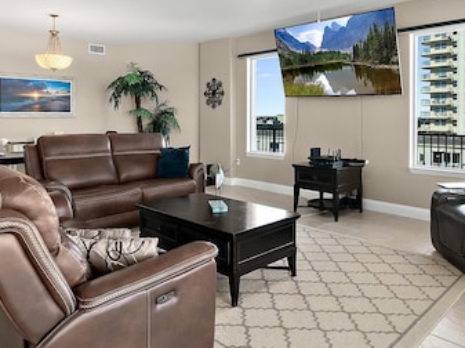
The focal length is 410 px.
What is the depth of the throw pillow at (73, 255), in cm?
172.5
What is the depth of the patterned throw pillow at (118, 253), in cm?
184.7
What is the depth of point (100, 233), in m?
1.971
